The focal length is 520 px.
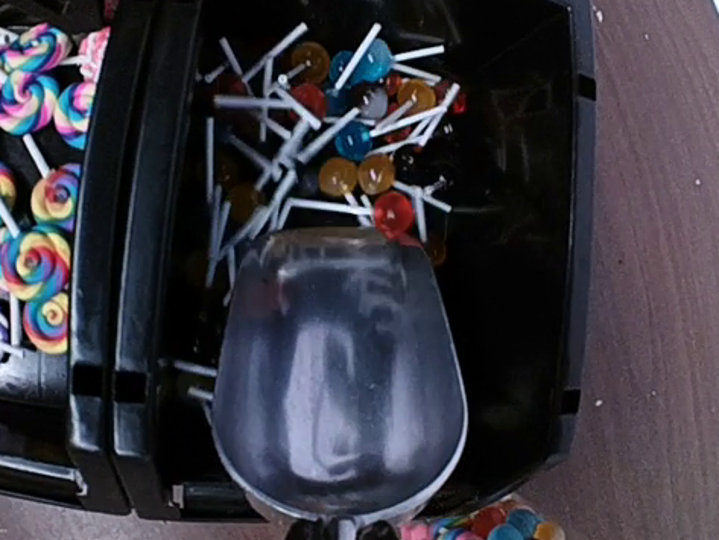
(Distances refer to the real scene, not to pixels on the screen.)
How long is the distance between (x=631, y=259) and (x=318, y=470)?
268mm

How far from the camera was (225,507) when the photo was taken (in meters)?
0.134

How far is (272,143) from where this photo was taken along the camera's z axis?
0.177 metres

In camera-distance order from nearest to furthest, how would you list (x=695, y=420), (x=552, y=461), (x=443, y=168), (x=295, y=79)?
(x=552, y=461), (x=295, y=79), (x=443, y=168), (x=695, y=420)

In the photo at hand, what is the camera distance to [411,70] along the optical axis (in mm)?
184

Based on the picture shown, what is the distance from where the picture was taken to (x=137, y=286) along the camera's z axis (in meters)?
0.100

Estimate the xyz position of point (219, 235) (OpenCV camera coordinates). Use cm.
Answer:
(-4.7, -1.2, 17.0)

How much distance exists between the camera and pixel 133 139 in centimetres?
10.0

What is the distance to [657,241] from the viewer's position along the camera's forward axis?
30.4 cm

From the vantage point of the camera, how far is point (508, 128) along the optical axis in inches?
6.61

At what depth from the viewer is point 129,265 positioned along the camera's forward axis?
99 mm

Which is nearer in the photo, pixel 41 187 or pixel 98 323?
pixel 98 323

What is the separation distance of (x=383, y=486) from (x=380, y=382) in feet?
0.076

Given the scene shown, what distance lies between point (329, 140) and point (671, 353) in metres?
0.279

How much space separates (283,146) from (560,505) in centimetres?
26.3

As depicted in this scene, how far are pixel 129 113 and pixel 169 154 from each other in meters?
0.013

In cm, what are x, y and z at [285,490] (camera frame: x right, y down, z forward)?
(-1.5, 4.7, 10.2)

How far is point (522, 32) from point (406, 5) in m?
0.040

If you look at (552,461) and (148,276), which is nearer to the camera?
(148,276)

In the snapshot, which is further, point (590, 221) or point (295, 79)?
point (295, 79)

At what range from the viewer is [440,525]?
21.8 cm

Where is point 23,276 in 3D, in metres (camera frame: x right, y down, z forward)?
(-0.112, 0.002, 0.147)

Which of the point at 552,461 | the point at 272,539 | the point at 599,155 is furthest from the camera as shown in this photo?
the point at 599,155
